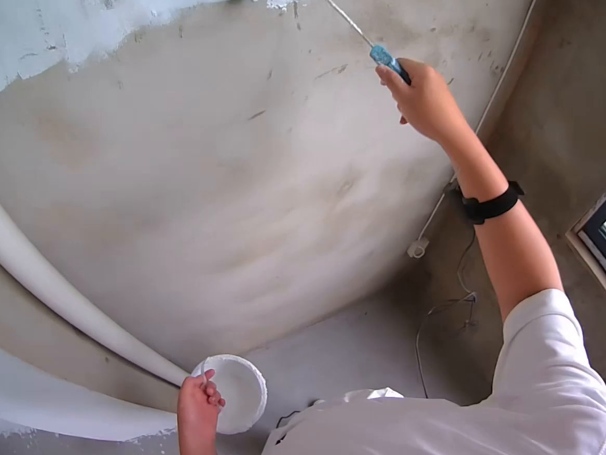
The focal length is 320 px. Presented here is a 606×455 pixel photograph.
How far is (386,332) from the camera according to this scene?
159.3cm

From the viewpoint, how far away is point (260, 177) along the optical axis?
2.180 ft

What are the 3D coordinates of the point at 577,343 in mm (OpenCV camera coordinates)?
(295, 135, 237)

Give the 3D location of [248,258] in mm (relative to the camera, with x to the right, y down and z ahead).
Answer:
(-155, 88, 902)

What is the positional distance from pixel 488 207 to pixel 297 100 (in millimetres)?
373

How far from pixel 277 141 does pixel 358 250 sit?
2.198 ft

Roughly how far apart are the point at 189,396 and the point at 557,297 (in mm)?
536

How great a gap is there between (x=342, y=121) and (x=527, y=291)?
1.518 feet

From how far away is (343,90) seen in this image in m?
0.55

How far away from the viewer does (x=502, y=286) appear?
0.35m

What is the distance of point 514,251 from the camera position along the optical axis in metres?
0.32

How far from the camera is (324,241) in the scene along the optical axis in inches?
39.72

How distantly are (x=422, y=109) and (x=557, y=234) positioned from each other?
0.84 meters

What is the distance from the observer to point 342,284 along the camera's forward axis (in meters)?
1.31

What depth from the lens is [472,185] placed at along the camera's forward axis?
0.34 meters

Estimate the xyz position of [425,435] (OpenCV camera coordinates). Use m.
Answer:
(0.106, 0.197, 0.235)

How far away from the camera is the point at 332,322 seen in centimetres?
154.7
